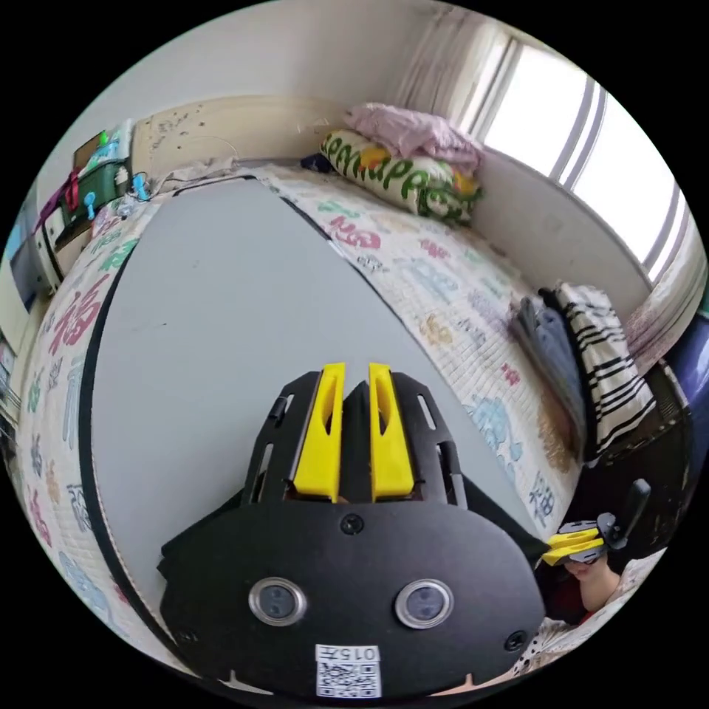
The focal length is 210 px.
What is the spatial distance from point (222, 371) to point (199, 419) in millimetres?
64

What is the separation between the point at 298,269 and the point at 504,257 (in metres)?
1.258

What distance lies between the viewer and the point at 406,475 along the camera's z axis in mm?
63

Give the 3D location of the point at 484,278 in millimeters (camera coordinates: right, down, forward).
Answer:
(469, -301, 641)

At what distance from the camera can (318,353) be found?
267 millimetres

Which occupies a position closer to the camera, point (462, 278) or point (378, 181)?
point (462, 278)

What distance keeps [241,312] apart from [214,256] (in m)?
0.192

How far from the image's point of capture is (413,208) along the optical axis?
2.813 feet

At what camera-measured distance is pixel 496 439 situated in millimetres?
277

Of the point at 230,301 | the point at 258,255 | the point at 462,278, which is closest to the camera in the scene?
the point at 230,301

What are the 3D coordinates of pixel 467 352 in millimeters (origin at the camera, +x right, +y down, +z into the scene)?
(212, -17, 365)

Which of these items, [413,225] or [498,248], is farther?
[498,248]

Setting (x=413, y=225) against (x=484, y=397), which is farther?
(x=413, y=225)

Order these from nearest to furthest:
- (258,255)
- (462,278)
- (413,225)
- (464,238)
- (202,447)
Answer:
(202,447)
(258,255)
(462,278)
(413,225)
(464,238)

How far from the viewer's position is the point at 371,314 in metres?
0.331

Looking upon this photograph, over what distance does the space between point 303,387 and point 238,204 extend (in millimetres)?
759

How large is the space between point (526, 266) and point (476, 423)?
1.254 meters

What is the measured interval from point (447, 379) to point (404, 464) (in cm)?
27.7

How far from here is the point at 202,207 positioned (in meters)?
0.472

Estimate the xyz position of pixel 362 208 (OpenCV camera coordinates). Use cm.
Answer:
(2.3, -62.5, 71.8)

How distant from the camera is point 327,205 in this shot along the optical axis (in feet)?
2.104

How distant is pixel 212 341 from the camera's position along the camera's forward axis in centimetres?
23.7

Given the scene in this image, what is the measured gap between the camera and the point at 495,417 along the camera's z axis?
0.987 feet
